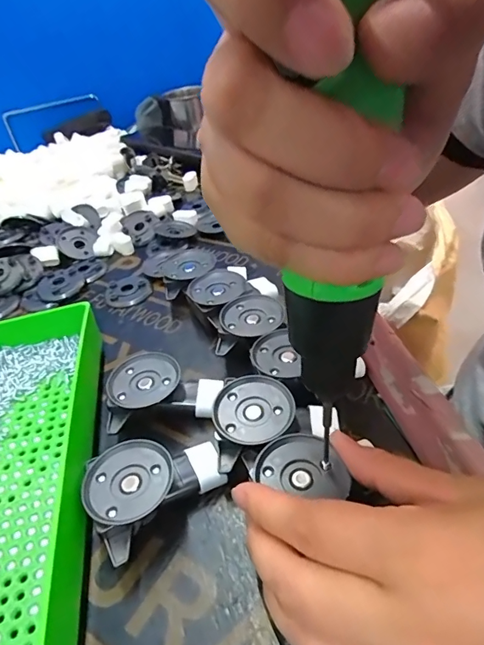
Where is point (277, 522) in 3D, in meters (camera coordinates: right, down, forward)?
(0.013, 0.075, 0.162)

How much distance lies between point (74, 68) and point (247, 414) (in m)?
0.490

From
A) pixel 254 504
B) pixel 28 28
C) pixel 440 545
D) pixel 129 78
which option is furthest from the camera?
pixel 129 78

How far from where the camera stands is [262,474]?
200 mm

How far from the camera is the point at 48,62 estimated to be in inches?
18.22

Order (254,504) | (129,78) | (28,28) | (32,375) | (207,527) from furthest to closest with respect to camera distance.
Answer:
(129,78) → (28,28) → (32,375) → (207,527) → (254,504)

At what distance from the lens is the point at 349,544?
14.1cm

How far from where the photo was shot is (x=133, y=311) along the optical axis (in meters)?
0.356

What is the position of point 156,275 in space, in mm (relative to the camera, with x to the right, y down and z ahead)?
(-77, -43, 388)

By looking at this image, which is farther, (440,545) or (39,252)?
(39,252)

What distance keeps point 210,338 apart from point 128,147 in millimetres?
384

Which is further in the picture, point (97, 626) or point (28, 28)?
point (28, 28)

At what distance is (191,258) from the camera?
357 mm

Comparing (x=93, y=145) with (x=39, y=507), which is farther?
(x=93, y=145)

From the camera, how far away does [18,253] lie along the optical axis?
0.412 metres

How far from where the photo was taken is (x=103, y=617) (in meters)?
0.187

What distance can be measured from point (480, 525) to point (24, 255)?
41.3cm

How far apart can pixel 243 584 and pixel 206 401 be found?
0.317ft

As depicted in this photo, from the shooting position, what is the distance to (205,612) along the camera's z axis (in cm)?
18.3

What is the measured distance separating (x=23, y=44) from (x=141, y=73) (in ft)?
0.746

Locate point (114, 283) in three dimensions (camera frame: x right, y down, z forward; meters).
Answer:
(-0.112, -0.034, 0.383)

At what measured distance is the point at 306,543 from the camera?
5.88 inches

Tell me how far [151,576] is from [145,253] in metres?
0.298
